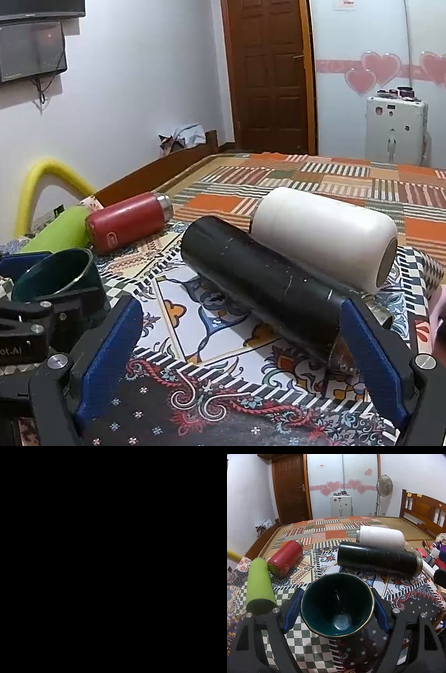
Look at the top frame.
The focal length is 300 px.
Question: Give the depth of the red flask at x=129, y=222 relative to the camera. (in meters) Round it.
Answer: 0.39 meters.

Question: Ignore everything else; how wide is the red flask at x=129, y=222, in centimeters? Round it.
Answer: 6 centimeters.

